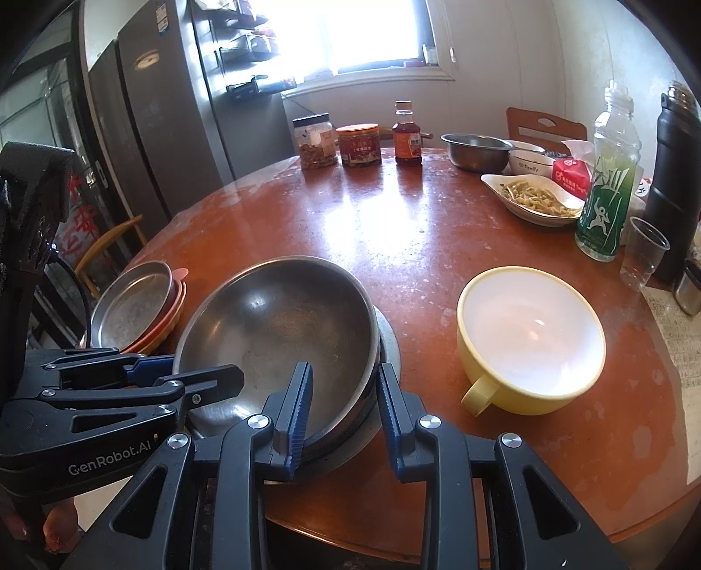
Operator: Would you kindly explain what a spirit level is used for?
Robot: A spirit level is used to check whether a surface is perfectly horizontal or vertical.
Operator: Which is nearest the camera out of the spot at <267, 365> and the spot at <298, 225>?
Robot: Looking at the spot at <267, 365> and the spot at <298, 225>, what sits nearer the lens is the spot at <267, 365>.
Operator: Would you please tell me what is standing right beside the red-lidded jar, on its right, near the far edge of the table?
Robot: A bottle of dark reddish liquid
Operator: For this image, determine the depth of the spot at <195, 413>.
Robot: Relative to the camera, the spot at <195, 413> sits at a depth of 12.3 centimetres.
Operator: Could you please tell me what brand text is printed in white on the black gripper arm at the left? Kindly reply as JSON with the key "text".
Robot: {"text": "GenRobot.AI"}
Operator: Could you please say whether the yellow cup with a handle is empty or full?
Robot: Empty
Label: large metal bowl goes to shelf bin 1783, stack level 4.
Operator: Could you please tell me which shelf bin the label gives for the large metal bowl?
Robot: The label gives shelf bin 1783.
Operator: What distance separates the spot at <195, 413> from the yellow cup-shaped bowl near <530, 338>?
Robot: The 3D distance between the spot at <195, 413> and the yellow cup-shaped bowl near <530, 338> comes to 23.9 centimetres.
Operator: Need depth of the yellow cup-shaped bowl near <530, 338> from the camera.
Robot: The photo places the yellow cup-shaped bowl near <530, 338> at a depth of 17.8 centimetres.
